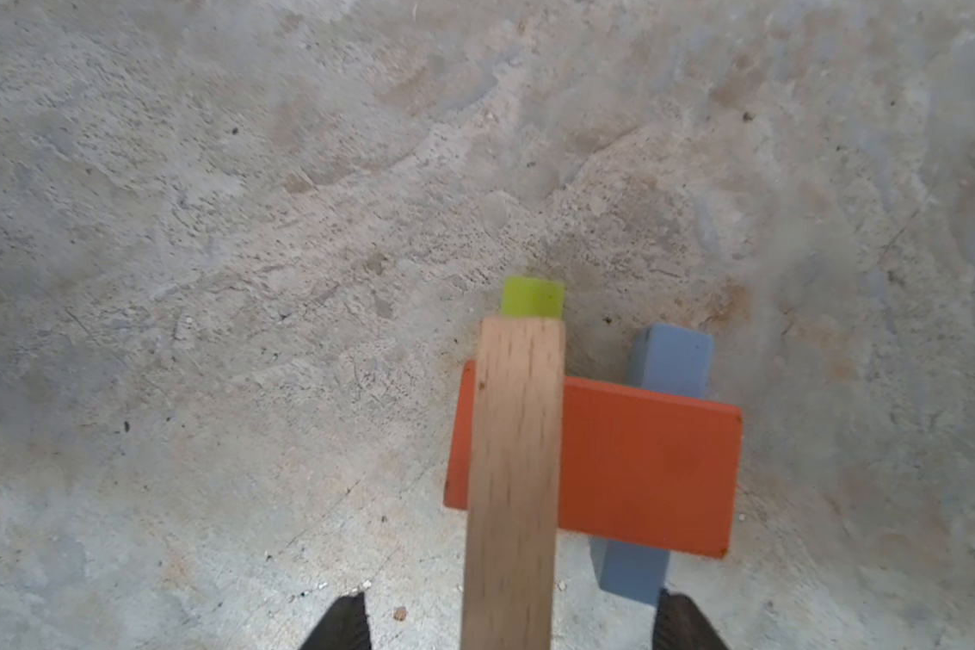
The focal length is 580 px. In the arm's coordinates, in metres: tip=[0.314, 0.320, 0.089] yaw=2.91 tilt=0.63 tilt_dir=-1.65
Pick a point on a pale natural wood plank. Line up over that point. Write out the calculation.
Pale natural wood plank: pixel (502, 622)
Where the gripper would land: (501, 632)
Gap right in the picture ~ 0.001 m
Gap up in the picture ~ 0.002 m
Picture right, in the arm's axes = (cos(yaw), sin(yaw)) = (cos(2.91), sin(2.91)) = (-0.973, 0.230)
Picture up, in the arm's axes = (-sin(yaw), cos(yaw)) = (-0.230, -0.973)
Move = gap right * picture right + gap up * picture up = 0.001 * (-0.973, 0.230) + 0.002 * (-0.230, -0.973) = (-0.001, -0.002) m
Goal = tip + move = (0.314, 0.320) + (-0.001, -0.002) = (0.313, 0.318) m
Length of the move = sqrt((-0.001)**2 + (-0.002)**2) = 0.002 m
Lined up to begin with (within 0.02 m)? 0.002 < 0.02, so yes
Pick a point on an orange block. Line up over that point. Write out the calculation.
Orange block: pixel (651, 447)
Where the gripper would land: (501, 632)
Gap right in the picture ~ 0.029 m
Gap up in the picture ~ 0.025 m
Picture right, in the arm's axes = (cos(yaw), sin(yaw)) = (cos(2.91), sin(2.91)) = (-0.973, 0.230)
Picture up, in the arm's axes = (-sin(yaw), cos(yaw)) = (-0.230, -0.973)
Move = gap right * picture right + gap up * picture up = 0.029 * (-0.973, 0.230) + 0.025 * (-0.230, -0.973) = (-0.034, -0.018) m
Goal = tip + move = (0.314, 0.320) + (-0.034, -0.018) = (0.280, 0.302) m
Length of the move = sqrt((-0.034)**2 + (-0.018)**2) = 0.038 m
Lined up to begin with (within 0.02 m)? 0.038 >= 0.02, so no
